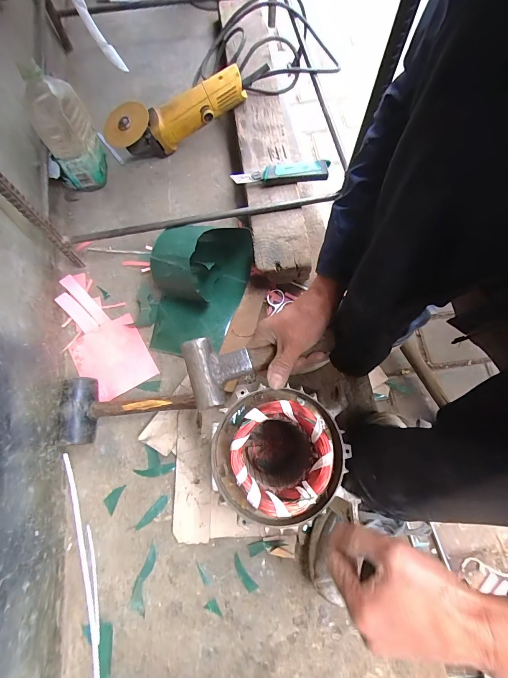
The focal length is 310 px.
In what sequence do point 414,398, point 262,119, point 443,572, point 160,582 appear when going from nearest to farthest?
point 443,572 → point 160,582 → point 262,119 → point 414,398

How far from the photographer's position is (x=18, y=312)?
464mm

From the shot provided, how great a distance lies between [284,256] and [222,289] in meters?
0.127

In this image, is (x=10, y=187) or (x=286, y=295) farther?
(x=286, y=295)

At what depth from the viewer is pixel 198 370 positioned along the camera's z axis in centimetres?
39.6

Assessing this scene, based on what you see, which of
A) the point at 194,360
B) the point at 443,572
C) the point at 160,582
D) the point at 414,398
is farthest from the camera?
the point at 414,398

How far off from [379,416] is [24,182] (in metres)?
0.716

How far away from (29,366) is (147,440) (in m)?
0.207

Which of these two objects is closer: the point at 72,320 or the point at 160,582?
the point at 160,582

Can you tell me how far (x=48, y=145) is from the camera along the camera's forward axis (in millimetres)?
556

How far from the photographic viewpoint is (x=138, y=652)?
17.09 inches

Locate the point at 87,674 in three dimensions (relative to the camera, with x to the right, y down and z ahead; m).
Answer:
(-0.233, 0.469, 0.437)

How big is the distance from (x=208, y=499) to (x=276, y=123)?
0.703 meters

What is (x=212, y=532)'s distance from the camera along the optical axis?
0.472 m

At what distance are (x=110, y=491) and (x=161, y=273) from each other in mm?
354

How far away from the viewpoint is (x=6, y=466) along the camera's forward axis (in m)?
0.389

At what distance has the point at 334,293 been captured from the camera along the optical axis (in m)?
0.374

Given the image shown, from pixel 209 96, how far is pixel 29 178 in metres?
0.363

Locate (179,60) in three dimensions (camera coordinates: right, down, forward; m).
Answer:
(-0.191, -0.712, 0.798)

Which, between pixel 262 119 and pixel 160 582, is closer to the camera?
pixel 160 582

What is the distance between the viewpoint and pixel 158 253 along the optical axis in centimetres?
51.5

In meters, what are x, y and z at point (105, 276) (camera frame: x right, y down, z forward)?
(-0.286, -0.119, 0.600)

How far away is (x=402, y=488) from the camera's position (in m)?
0.291
